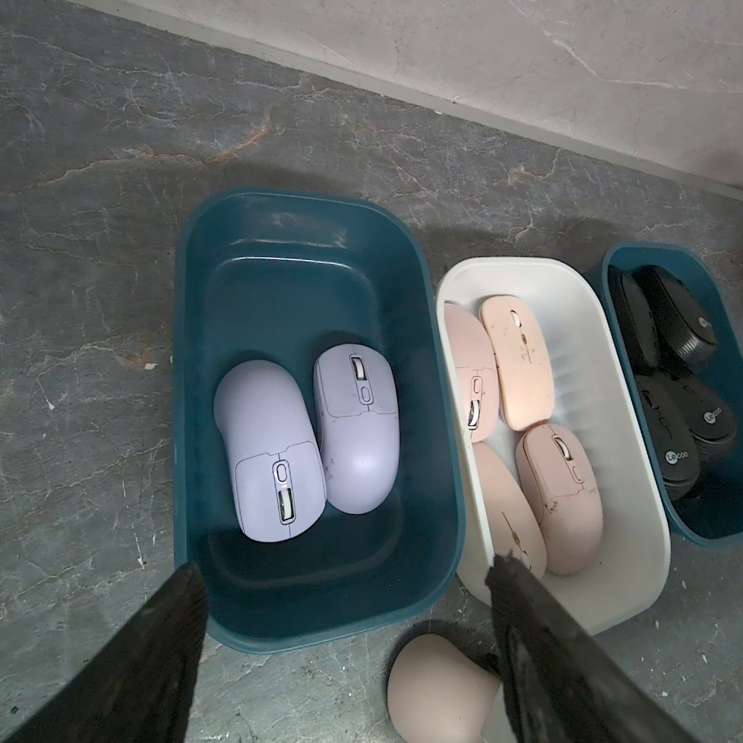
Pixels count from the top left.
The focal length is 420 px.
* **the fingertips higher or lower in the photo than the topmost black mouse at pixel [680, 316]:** Lower.
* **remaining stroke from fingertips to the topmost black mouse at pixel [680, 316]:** 29.1 cm.
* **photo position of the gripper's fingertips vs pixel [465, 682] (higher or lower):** Higher.
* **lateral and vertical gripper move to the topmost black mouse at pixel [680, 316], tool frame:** 30.1 cm right and 5.4 cm down.
